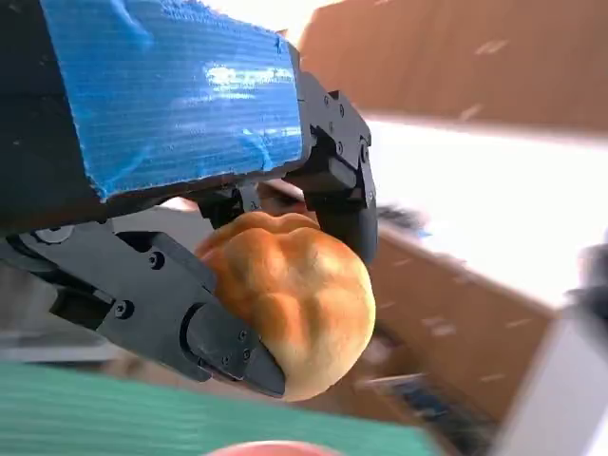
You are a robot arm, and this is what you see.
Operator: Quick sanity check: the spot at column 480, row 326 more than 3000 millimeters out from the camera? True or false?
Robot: False
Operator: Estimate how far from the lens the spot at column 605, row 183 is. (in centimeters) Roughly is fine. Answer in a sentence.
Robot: Measured from the camera, the spot at column 605, row 183 is 162 centimeters away.
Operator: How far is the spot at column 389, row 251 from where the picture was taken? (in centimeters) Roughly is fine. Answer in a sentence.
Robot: The spot at column 389, row 251 has a depth from the camera of 211 centimeters.
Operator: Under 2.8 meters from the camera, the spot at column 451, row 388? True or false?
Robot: True
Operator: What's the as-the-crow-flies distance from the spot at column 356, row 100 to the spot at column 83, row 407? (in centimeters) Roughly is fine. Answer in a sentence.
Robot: The direct distance between the spot at column 356, row 100 and the spot at column 83, row 407 works out to 285 centimeters.
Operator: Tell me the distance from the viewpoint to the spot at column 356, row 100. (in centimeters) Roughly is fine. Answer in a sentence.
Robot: Looking through the camera, the spot at column 356, row 100 is about 288 centimeters away.
